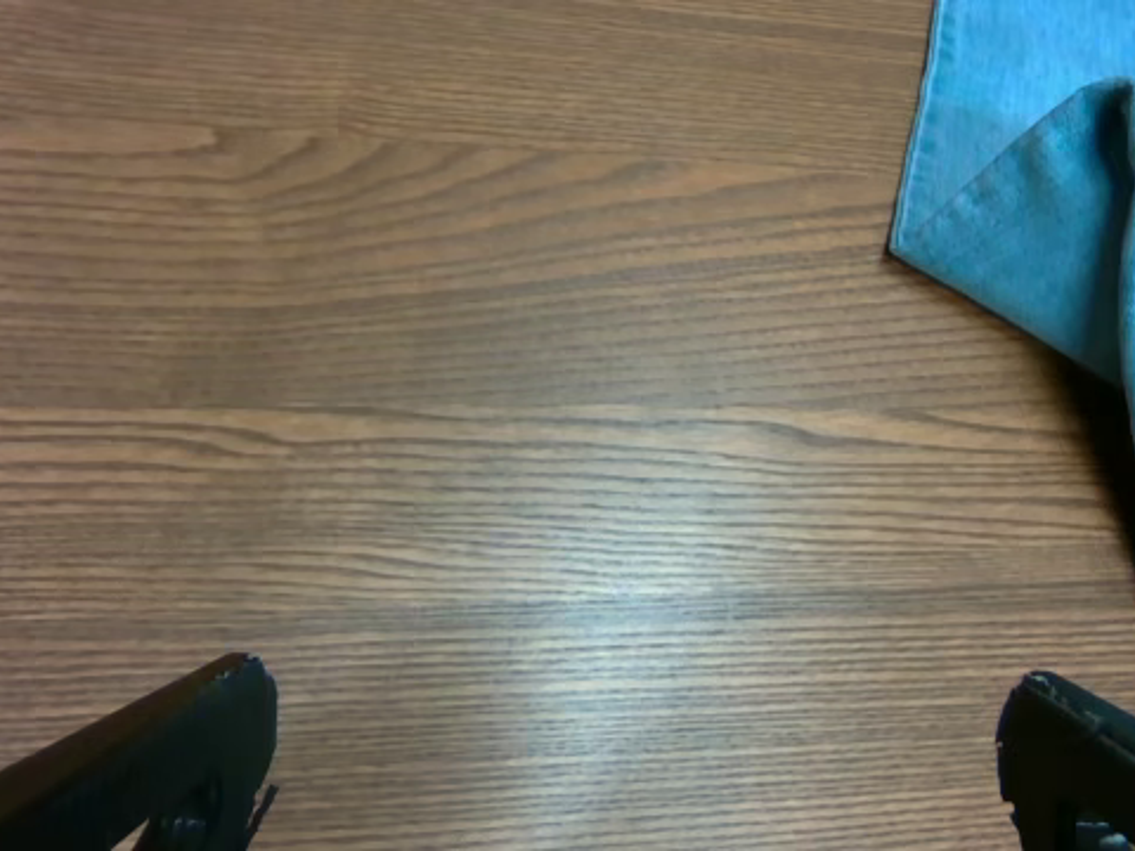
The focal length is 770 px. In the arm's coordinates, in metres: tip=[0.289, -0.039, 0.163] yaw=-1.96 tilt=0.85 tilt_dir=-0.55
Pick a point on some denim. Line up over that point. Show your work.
Denim: at (1126, 221)
Going straight down, the gripper lands at: (540, 720)
Offset right in the image ≈ 0.213 m
Offset up in the image ≈ 0.184 m
Image right, in the arm's axes = (cos(yaw), sin(yaw)) = (cos(-1.96), sin(-1.96)) = (-0.379, -0.925)
Image up, in the arm's axes = (-sin(yaw), cos(yaw)) = (0.925, -0.379)
Move = offset right · image right + offset up · image up = 0.213 · (-0.379, -0.925) + 0.184 · (0.925, -0.379) = (0.089, -0.267) m
Goal = tip + move = (0.289, -0.039) + (0.089, -0.267) = (0.378, -0.306) m
Distance to move = √(0.089² + (-0.267)²) = 0.281 m
Lined up before the move (within 0.02 m)? 0.281 ≥ 0.02, so no
